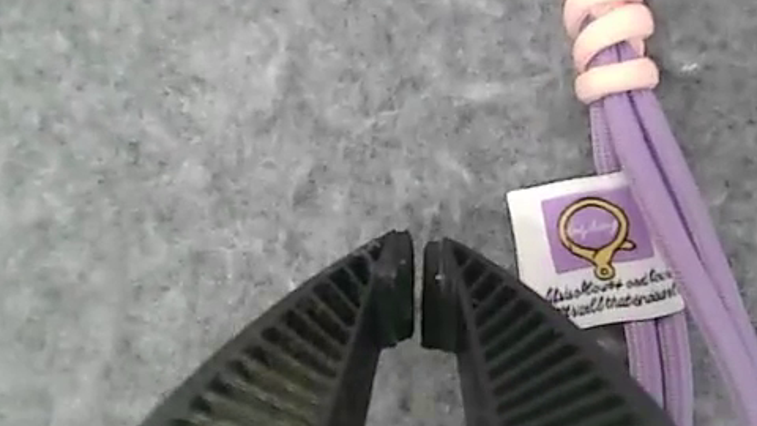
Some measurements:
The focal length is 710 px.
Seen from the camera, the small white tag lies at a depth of 13.6 cm.
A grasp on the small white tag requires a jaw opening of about 2.6 cm.
